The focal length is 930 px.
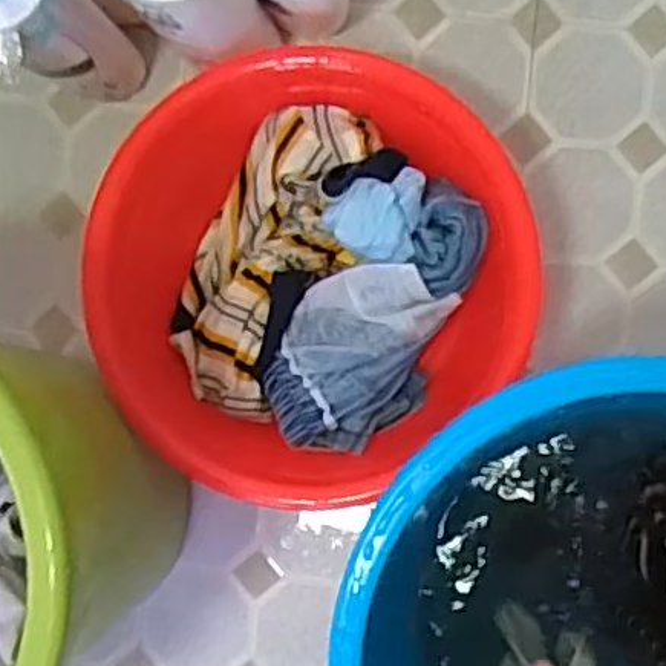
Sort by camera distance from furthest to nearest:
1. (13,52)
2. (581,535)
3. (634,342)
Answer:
1. (634,342)
2. (13,52)
3. (581,535)

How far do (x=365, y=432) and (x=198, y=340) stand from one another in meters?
0.15

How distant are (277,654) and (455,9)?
57.6 cm

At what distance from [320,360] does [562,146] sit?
0.27m

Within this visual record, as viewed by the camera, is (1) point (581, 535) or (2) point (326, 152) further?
(2) point (326, 152)

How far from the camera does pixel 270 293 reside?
0.77 metres

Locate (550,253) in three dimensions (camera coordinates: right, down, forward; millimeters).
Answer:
(186, -68, 785)

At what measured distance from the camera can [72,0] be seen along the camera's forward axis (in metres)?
0.71

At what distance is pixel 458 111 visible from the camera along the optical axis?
68.3 cm

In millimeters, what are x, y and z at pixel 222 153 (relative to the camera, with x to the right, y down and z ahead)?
(-85, -140, 768)

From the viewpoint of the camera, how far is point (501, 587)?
611 millimetres

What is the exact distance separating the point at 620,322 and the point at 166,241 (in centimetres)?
37.8

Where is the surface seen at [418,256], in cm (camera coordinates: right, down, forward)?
(6.7, -5.9, 72.5)

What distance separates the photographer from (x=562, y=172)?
781mm

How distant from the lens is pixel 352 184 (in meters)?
0.72

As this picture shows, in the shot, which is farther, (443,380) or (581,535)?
(443,380)

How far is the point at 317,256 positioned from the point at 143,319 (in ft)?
0.49

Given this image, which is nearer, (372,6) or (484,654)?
(484,654)

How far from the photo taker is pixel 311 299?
760 mm

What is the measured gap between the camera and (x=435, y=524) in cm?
58.8

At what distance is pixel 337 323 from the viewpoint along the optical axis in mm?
752

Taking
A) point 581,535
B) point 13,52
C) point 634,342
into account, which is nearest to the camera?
point 581,535

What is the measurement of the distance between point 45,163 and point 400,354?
0.37 m
